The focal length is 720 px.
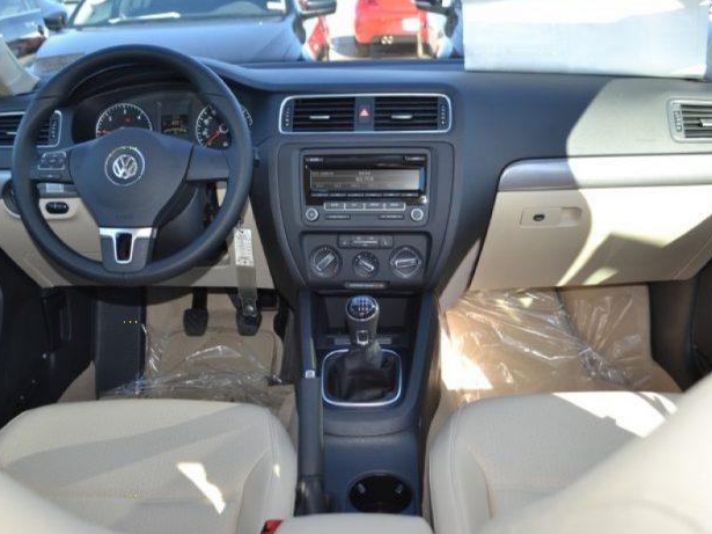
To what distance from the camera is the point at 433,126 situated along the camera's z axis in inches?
81.3

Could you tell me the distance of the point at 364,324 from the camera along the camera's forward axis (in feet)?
6.65

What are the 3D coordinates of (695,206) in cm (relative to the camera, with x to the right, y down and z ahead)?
(103, -18, 220)

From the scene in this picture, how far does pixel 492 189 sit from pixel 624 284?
3.26 ft

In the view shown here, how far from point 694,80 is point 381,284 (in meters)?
1.15

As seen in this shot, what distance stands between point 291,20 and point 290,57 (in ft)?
1.97

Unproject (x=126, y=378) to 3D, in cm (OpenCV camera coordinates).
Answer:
(-90, 44, 286)

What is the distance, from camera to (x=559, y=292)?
3.06 m

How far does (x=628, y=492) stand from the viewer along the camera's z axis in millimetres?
653

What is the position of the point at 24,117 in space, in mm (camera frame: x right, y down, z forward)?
(-814, -367, 1776)

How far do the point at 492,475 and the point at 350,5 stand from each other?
7485 millimetres

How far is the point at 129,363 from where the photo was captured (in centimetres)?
287

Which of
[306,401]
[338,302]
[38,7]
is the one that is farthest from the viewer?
[38,7]

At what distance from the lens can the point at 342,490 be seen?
1.99 meters

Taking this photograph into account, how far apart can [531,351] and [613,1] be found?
132 centimetres

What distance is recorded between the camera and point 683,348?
2.59 meters

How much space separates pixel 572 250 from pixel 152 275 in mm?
1346

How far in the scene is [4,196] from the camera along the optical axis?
220 centimetres

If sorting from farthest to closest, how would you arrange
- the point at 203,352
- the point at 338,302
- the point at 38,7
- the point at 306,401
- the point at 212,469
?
the point at 38,7 > the point at 203,352 > the point at 338,302 > the point at 306,401 > the point at 212,469

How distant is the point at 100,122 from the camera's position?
2.06m

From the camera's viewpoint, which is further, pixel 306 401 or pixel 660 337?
pixel 660 337

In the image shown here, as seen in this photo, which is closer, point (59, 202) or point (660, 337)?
point (59, 202)

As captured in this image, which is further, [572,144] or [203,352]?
[203,352]
